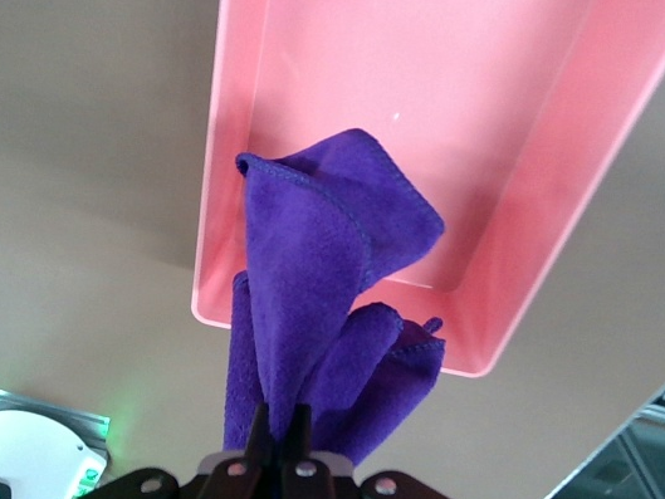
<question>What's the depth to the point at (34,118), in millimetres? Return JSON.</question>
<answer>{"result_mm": 390}</answer>
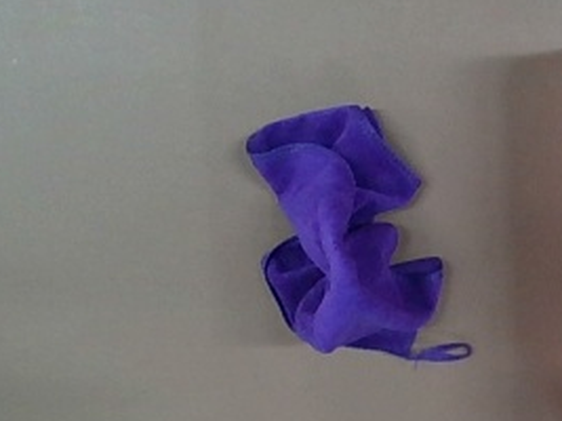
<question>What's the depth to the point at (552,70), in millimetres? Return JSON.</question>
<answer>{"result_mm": 531}</answer>
